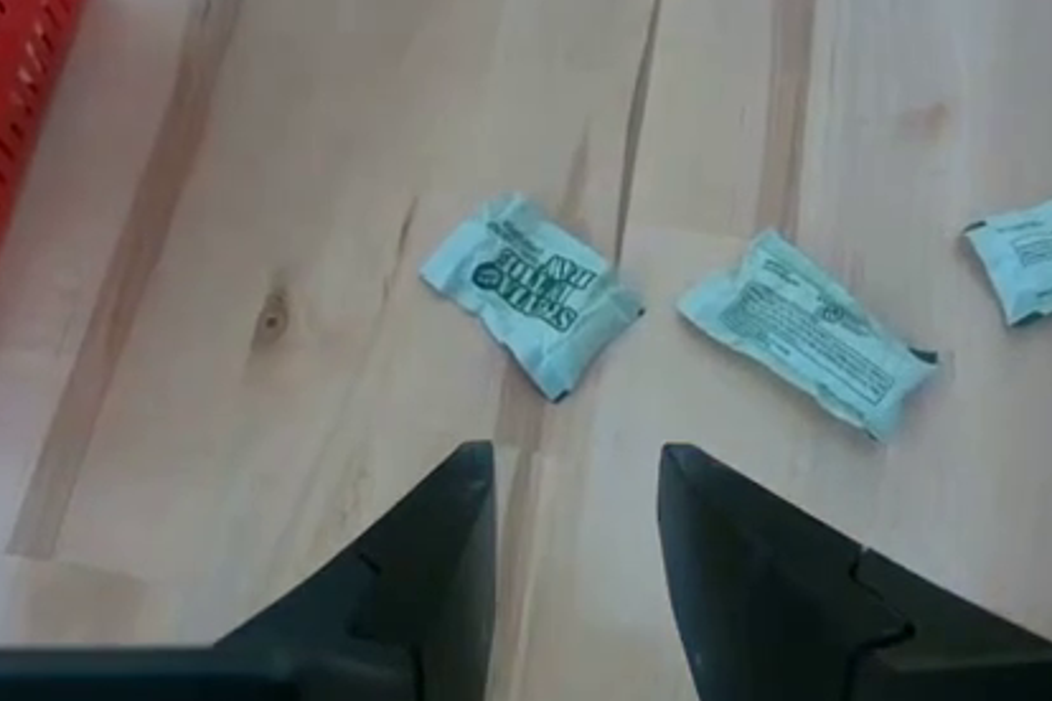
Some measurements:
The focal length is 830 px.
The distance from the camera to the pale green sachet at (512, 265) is 8.1 in.
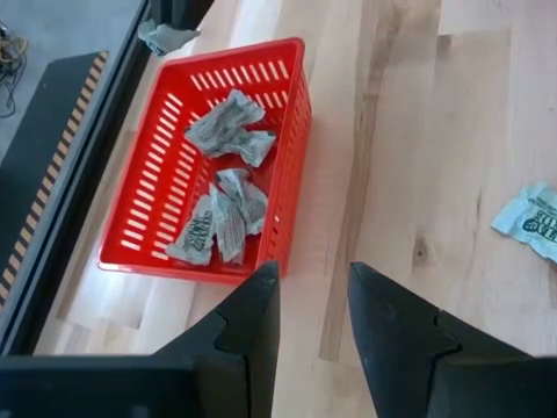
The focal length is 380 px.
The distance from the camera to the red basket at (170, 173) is 10.7 in.
